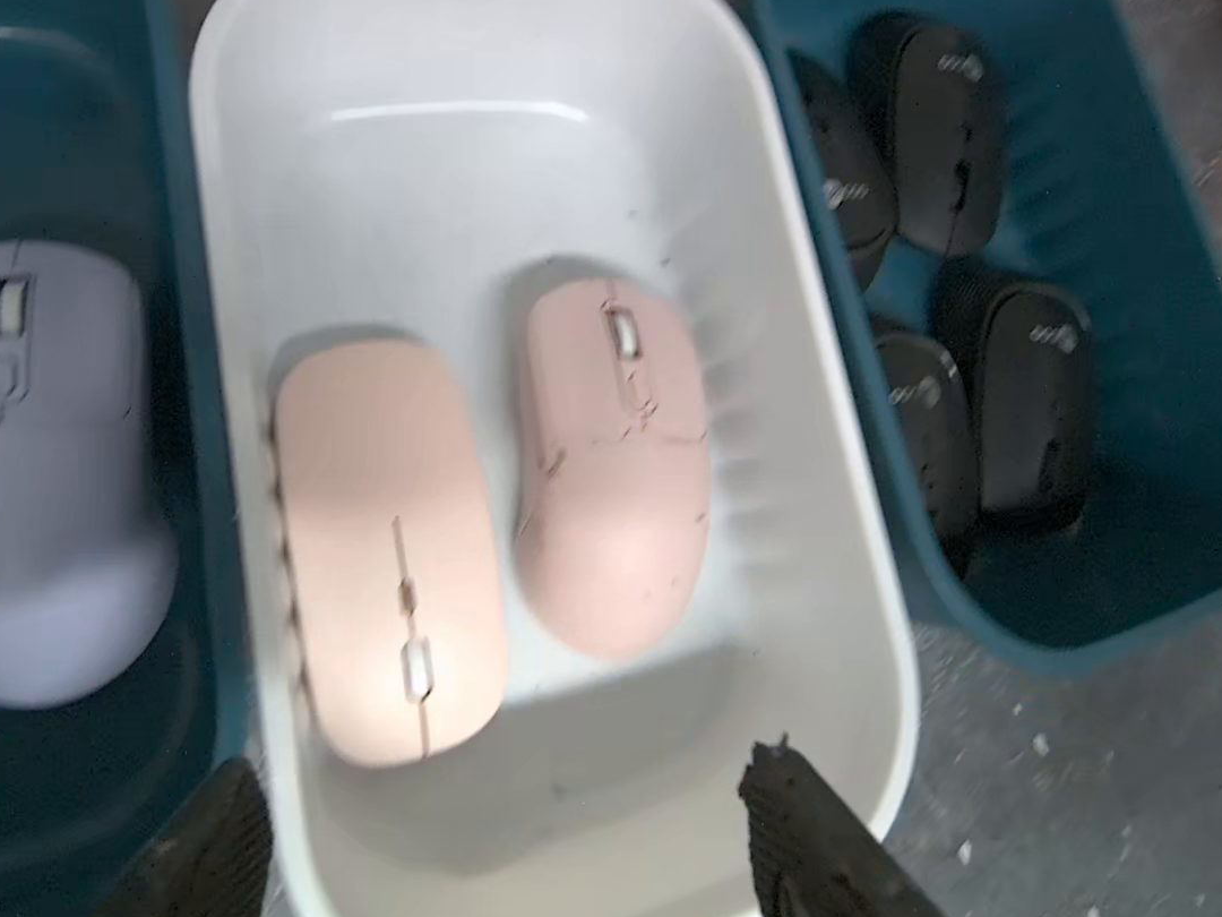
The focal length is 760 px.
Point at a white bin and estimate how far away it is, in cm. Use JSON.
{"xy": [485, 117], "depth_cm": 26.4}
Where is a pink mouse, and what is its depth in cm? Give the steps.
Location: (614, 428)
Edges: (523, 465), (709, 473)
Size in the image = √((709 − 523)² + (473 − 465)²) = 186 px
Physical size ≈ 5.5 cm
Distance from the camera = focal length × physical size / size in the image = 760 × 5.5 / 186 = 22.5 cm
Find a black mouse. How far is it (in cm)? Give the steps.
Location: (923, 79)
Edges: (901, 13), (979, 247)
Size in the image = √((979 − 901)² + (247 − 13)²) = 247 px
Physical size ≈ 9.3 cm
Distance from the camera = focal length × physical size / size in the image = 760 × 9.3 / 247 = 28.6 cm
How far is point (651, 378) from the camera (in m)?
0.228
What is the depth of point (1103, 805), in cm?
28.5
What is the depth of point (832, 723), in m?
0.212
